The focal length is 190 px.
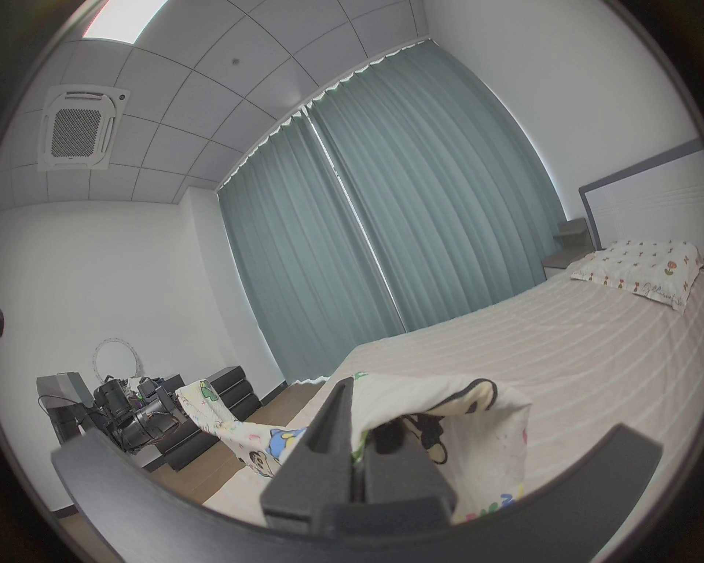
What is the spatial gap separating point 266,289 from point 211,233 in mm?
1047

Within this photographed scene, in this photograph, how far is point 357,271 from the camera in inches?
64.06

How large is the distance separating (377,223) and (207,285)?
1.943 m

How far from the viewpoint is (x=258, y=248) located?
2.040 metres

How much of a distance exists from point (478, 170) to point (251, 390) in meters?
2.999

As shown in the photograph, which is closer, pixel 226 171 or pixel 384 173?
pixel 384 173

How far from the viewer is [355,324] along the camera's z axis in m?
1.715

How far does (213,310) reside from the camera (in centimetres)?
184.4

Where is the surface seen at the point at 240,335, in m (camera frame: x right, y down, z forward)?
(-1.271, 0.619, 1.936)

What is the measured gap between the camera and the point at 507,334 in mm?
662

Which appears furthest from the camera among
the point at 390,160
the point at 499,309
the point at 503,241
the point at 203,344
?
the point at 203,344

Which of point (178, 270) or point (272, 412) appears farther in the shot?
point (178, 270)

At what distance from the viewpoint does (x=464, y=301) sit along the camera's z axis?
1.343 m

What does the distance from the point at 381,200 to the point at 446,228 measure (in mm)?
554

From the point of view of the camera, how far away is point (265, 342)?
218.4 centimetres

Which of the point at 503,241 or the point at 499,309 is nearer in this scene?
the point at 499,309

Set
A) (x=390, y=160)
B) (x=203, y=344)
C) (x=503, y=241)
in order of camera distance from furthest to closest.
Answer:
(x=203, y=344), (x=390, y=160), (x=503, y=241)

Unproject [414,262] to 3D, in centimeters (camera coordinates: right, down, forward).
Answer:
(49.3, -15.0, 145.0)

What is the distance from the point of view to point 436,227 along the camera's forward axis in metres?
1.349

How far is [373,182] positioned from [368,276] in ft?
2.595

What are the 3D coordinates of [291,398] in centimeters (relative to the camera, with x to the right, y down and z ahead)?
(-65.6, 126.7, 180.2)

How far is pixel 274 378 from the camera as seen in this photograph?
209.0 centimetres

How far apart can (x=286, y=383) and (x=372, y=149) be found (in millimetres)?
2744
